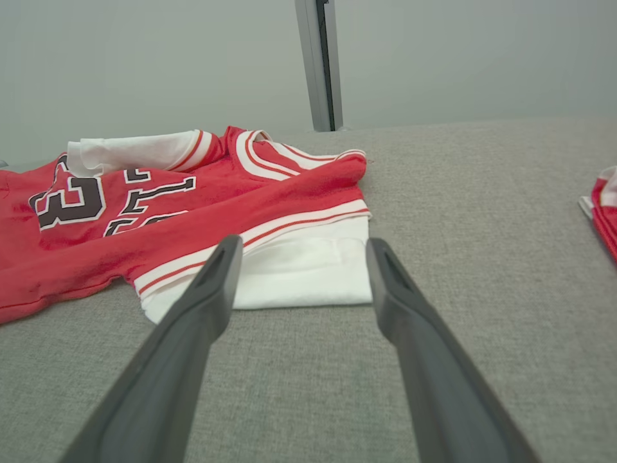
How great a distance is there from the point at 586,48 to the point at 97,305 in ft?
2.493

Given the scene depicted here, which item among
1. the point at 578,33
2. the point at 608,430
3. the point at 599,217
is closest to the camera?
the point at 608,430

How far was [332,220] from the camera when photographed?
215mm

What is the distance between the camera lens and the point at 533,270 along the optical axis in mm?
173

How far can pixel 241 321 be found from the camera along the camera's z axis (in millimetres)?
173

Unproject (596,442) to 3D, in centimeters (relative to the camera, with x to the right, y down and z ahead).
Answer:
(11.0, 8.0, 11.4)

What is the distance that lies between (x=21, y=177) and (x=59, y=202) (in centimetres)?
17.7

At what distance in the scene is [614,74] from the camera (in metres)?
0.512

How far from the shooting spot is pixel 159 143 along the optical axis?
0.945 ft

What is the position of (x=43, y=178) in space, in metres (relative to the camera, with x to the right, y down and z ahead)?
(-0.313, -0.063, 0.360)

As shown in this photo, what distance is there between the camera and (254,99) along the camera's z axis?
0.651 m

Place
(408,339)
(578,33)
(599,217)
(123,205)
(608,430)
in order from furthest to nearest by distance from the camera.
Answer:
(578,33) → (123,205) → (599,217) → (608,430) → (408,339)

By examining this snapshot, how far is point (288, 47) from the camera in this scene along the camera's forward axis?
0.582 m

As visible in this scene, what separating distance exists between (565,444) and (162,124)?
81.3cm

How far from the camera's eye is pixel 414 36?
0.540 meters

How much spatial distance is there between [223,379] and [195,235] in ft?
0.326

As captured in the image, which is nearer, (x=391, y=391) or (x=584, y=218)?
(x=391, y=391)

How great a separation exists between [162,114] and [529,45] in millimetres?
730

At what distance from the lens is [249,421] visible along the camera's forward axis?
5.36 inches

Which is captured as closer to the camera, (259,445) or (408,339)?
(408,339)

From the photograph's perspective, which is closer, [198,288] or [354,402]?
[198,288]

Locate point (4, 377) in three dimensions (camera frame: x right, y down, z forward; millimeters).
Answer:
(-173, 83, 170)

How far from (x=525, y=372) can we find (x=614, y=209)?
0.422 feet
